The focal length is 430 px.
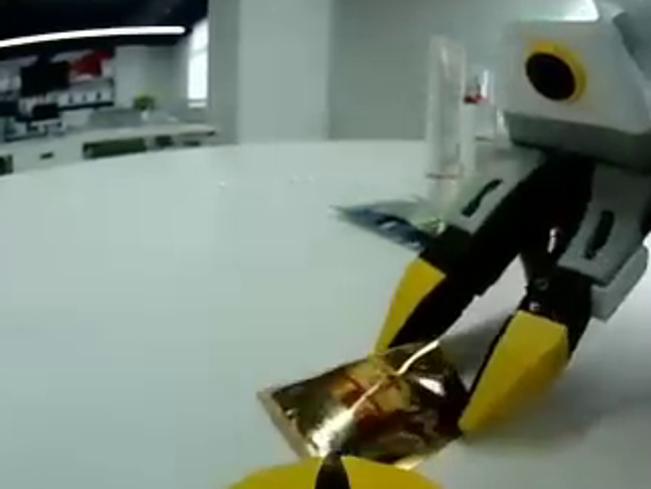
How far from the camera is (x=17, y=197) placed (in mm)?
513

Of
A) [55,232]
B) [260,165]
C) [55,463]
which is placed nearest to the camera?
[55,463]

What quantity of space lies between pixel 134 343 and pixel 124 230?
205 mm

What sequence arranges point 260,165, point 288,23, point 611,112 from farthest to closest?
point 288,23, point 260,165, point 611,112

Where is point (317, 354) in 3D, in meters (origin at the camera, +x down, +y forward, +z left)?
(0.047, 0.182, 0.004)

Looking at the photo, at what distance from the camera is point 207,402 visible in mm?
147

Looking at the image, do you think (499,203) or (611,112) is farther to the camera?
(499,203)

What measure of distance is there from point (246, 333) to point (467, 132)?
38.8 centimetres

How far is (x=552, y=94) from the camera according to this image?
5.97 inches

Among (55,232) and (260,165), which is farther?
(260,165)

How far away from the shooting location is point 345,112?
3996 mm

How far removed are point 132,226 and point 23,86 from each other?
5527 millimetres

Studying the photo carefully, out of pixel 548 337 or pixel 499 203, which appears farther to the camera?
pixel 499 203

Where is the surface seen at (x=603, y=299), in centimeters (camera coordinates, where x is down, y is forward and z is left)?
(1.8, 12.7, -9.8)

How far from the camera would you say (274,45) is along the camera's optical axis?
268.5cm

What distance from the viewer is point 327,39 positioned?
112.99 inches

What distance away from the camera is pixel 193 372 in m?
0.164

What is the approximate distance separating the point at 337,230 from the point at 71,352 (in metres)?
0.243

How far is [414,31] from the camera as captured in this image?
312.7 cm

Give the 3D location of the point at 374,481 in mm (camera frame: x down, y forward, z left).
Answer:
(56, 91, -12)

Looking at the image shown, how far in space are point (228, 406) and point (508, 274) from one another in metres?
0.211

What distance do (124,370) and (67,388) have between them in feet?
0.087

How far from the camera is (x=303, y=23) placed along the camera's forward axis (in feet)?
8.979
